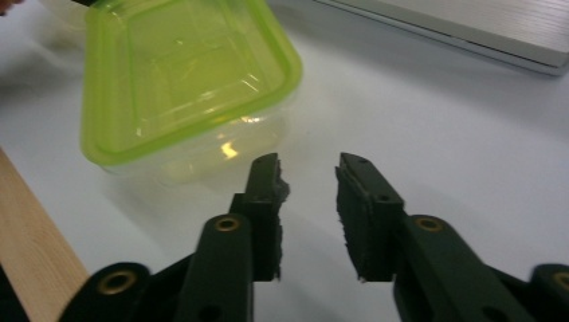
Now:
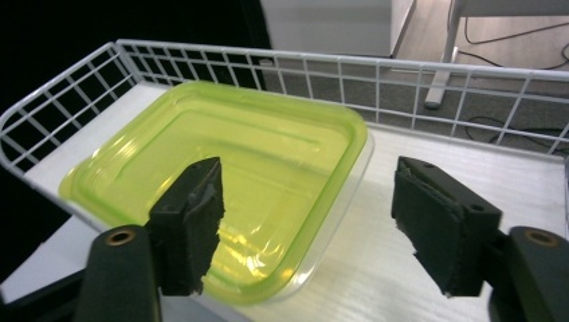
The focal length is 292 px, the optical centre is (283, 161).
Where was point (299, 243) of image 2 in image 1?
moved
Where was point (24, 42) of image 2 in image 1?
out of view
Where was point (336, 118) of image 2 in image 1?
moved
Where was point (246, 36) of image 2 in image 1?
out of view
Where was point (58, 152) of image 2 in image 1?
out of view
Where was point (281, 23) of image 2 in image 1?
out of view
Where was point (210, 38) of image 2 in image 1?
out of view
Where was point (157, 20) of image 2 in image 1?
out of view
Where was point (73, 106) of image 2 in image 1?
out of view
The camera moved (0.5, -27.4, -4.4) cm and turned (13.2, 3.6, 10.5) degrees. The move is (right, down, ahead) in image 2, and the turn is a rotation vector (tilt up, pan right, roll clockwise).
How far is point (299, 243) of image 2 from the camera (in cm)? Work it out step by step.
Same point in image 1: it moved, so can't triangulate
Depth ~ 11.1 cm
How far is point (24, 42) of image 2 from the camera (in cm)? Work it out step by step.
Same point in image 1: out of view, so can't triangulate
Depth ~ 87.5 cm
